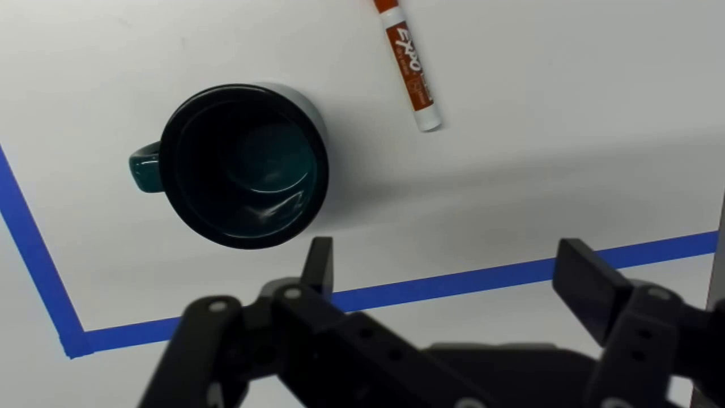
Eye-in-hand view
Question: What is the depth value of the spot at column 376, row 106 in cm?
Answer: 33.5

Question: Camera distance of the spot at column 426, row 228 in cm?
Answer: 37.7

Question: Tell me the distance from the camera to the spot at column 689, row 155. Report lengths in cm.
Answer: 36.4

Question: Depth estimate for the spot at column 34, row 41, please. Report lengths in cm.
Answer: 30.5

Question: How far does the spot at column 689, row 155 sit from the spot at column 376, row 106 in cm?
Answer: 27.8

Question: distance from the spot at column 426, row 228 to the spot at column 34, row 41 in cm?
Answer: 33.7

